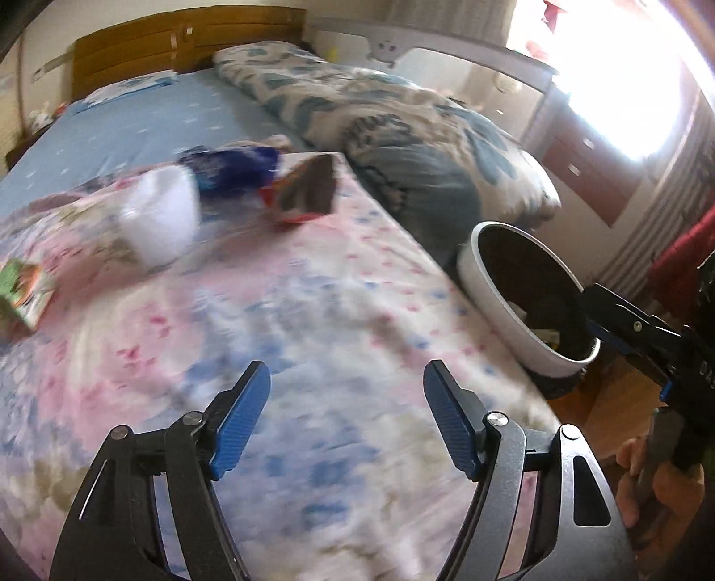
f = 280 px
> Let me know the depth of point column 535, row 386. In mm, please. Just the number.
179
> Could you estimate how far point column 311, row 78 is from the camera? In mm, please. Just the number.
840
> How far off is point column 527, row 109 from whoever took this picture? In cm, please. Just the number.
60.7
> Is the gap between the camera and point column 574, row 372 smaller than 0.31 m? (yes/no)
Yes
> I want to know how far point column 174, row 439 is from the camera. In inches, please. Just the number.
2.4
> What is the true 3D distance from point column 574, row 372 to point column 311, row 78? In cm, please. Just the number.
118.2
